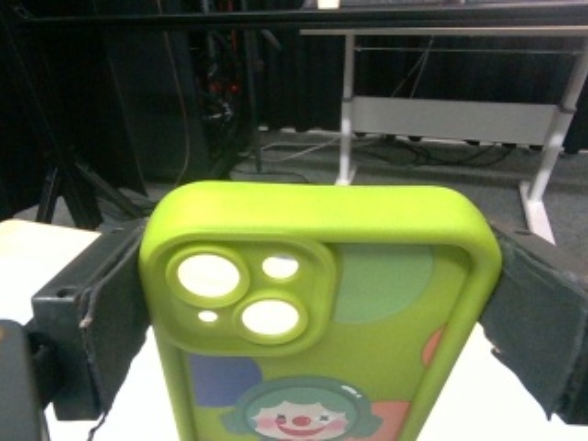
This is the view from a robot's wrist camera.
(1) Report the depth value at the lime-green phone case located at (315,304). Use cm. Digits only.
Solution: 8.2
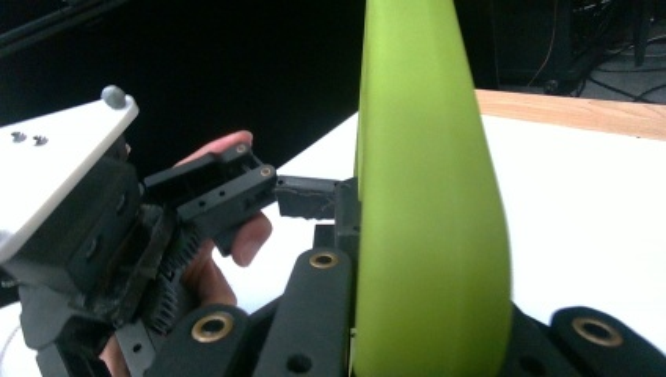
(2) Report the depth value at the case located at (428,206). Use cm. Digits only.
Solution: 5.0
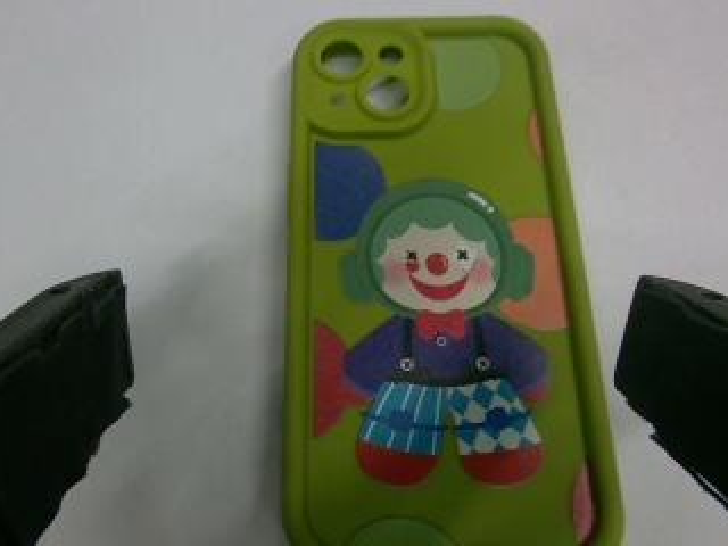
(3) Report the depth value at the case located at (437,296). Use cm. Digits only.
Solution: 12.6
